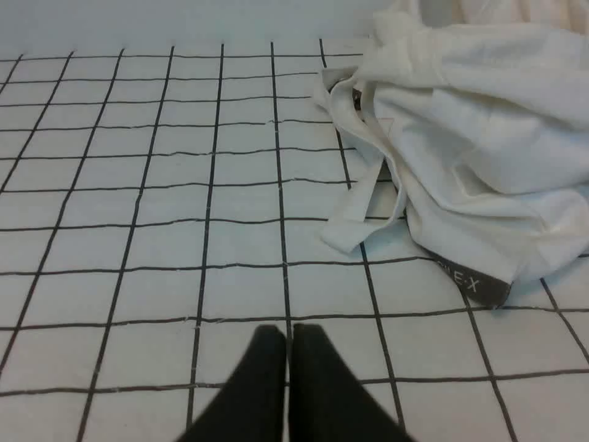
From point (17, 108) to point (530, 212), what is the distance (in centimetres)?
39.9

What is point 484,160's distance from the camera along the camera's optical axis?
32.0 centimetres

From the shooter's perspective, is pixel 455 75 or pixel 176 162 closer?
pixel 455 75

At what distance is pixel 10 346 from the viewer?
280mm

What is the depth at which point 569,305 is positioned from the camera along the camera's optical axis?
30.5cm

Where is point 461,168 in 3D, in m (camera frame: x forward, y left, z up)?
(0.339, -0.101, 0.032)

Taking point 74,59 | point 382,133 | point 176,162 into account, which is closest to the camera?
point 382,133

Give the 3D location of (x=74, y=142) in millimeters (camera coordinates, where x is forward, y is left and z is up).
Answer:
(421, 168, 60)

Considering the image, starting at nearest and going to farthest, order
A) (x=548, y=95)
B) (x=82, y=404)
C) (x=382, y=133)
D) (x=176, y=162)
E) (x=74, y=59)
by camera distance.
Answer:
1. (x=82, y=404)
2. (x=548, y=95)
3. (x=382, y=133)
4. (x=176, y=162)
5. (x=74, y=59)

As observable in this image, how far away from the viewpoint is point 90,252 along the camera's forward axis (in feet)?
1.09

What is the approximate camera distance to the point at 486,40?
310 mm

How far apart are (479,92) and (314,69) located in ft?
0.77

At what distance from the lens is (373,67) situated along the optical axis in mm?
348

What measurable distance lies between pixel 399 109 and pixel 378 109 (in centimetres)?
2.0

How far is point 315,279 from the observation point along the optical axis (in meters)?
0.32

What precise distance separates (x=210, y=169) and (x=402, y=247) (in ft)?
0.49

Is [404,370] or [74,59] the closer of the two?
[404,370]

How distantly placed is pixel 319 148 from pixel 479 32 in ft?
0.47

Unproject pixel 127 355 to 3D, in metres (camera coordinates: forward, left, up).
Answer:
(0.277, 0.084, -0.068)

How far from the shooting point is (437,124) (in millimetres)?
319

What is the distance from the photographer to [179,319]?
294 mm

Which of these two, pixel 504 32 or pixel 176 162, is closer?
pixel 504 32

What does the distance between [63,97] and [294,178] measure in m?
0.23
